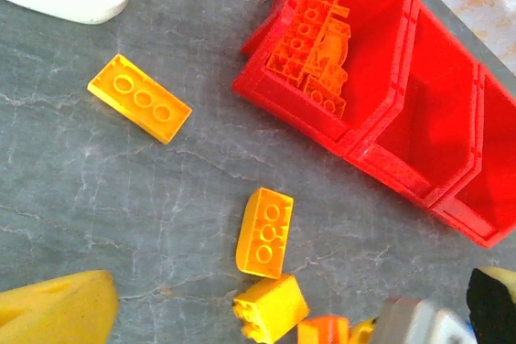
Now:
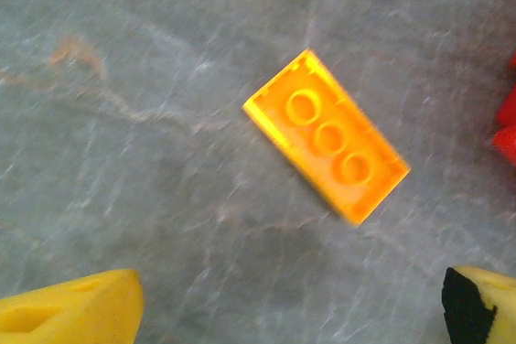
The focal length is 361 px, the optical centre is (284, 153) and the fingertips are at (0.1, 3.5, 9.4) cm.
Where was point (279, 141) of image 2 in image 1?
[114, 104]
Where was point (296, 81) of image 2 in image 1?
[116, 71]
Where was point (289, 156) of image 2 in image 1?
[122, 113]
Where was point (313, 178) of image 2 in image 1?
[139, 123]
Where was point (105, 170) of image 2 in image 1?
[2, 136]
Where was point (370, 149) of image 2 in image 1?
[168, 102]
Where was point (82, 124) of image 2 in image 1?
out of view
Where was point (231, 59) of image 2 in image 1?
[73, 65]
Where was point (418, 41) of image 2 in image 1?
[186, 45]
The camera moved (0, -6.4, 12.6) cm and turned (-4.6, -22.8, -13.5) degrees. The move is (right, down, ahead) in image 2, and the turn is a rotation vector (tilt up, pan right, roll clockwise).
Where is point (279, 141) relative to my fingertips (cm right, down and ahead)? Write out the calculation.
Same point in image 1: (114, 104)
Lens distortion: small
With the camera's turn undone = (114, 104) rotated by (4.6, 22.8, 13.5) degrees = (284, 60)
Disparity in y = 60 - 141 = -81 px
Pixels from centre = 60 - 153 = -93 px
Depth = (focal length × move down - pixels from centre × move ahead) / disparity = (361 × (-6.4) - (-93) × 12.6) / (-81) = (-2310.4 - (-1171.8)) / (-81) = -1138.6 / (-81) = 14.1 cm
Right of the camera = (x - centre x) × depth / focal length = (279 - 284) × 14.1 / 361 = -0.2 cm
Down from the camera = (y - centre y) × depth / focal length = (141 - 153) × 14.1 / 361 = -0.5 cm
From the fingertips = (right, down, depth) - fingertips = (-0.2, -0.5, 14.1) - (0.1, 3.5, 9.4) = (-0.3, -4.0, 4.7) cm
If I closed now, would that point be between the fingertips? no
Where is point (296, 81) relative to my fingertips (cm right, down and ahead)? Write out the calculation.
Same point in image 1: (116, 71)
Lens distortion: small
With the camera's turn undone = (116, 71) rotated by (4.6, 22.8, 13.5) degrees = (292, 29)
Disparity in y = 29 - 81 = -52 px
Pixels from centre = 29 - 153 = -124 px
Depth = (focal length × move down - pixels from centre × move ahead) / disparity = (361 × (-6.4) - (-124) × 12.6) / (-52) = (-2310.4 - (-1562.4)) / (-52) = -748 / (-52) = 14.4 cm
Right of the camera = (x - centre x) × depth / focal length = (296 - 284) × 14.4 / 361 = 0.5 cm
Down from the camera = (y - centre y) × depth / focal length = (81 - 153) × 14.4 / 361 = -2.9 cm
From the fingertips = (right, down, depth) - fingertips = (0.5, -2.9, 14.4) - (0.1, 3.5, 9.4) = (0.4, -6.4, 5.0) cm
If I closed now, would that point be between the fingertips? no
